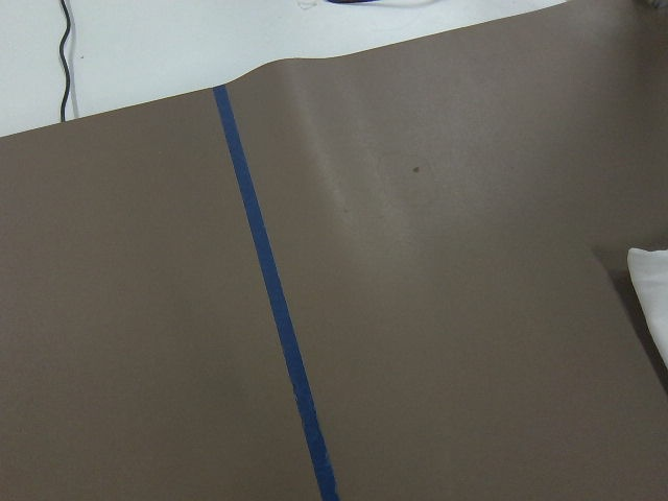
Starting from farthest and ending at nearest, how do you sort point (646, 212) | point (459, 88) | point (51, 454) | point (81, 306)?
1. point (459, 88)
2. point (646, 212)
3. point (81, 306)
4. point (51, 454)

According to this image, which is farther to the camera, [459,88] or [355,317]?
[459,88]

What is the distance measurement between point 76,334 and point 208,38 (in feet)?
1.194

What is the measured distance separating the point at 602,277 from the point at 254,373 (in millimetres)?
239

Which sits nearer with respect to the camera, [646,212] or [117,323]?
[117,323]

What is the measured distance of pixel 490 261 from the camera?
33.0cm

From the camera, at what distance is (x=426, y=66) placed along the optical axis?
0.390 m

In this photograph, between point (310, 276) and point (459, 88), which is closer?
point (310, 276)

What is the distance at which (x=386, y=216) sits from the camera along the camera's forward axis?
34.2 centimetres

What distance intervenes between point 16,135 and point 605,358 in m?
0.444

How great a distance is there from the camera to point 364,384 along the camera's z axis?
0.300 meters

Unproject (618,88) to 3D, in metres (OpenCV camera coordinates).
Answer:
(0.225, -0.131, 0.383)

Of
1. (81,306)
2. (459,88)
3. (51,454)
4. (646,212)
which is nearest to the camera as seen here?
(51,454)

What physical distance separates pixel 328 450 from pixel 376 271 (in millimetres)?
116

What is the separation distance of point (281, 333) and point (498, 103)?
242 mm

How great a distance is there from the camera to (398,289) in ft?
1.058

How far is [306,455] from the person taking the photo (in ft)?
0.937

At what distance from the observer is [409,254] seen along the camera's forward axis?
0.332m

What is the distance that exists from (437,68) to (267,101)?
0.139 metres

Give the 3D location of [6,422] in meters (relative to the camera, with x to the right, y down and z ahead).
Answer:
(-0.199, 0.102, 0.292)

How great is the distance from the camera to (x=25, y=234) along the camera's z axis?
0.337m

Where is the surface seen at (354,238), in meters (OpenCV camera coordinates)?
(0.014, -0.010, 0.336)

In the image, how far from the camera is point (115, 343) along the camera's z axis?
1.017ft
